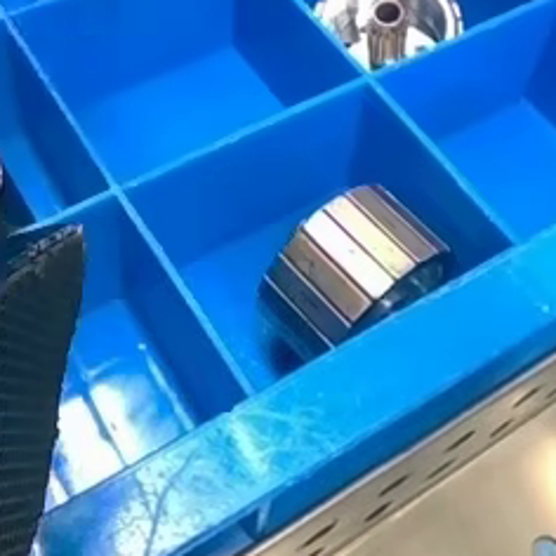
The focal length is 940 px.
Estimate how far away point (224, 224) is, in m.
0.201
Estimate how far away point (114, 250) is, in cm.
18.1
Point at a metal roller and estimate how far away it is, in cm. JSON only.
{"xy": [359, 260], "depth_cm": 17.2}
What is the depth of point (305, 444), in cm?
12.5
